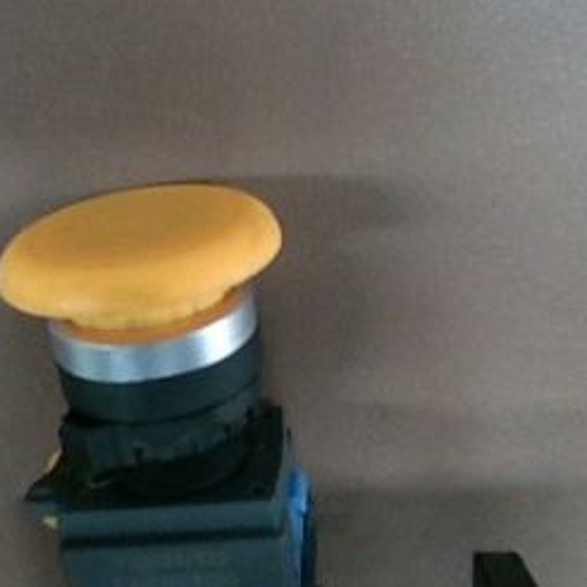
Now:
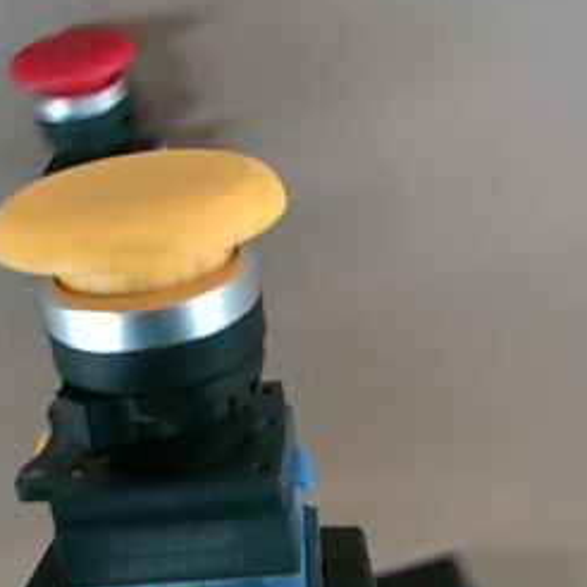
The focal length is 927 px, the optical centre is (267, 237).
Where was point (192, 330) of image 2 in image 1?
moved
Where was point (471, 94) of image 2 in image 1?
out of view
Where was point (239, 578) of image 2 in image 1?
moved
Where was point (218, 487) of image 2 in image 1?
moved
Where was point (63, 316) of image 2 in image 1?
moved
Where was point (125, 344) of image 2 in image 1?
moved
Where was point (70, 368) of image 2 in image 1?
on the gripper
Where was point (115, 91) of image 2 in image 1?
out of view
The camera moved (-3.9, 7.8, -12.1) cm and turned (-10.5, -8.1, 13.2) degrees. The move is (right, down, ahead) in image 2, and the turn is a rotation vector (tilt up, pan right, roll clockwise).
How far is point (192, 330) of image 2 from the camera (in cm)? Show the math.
Same point in image 1: it moved, so can't triangulate
Estimated depth ≈ 11.8 cm
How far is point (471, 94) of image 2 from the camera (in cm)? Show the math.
Same point in image 1: out of view, so can't triangulate
Estimated depth ≈ 29.4 cm
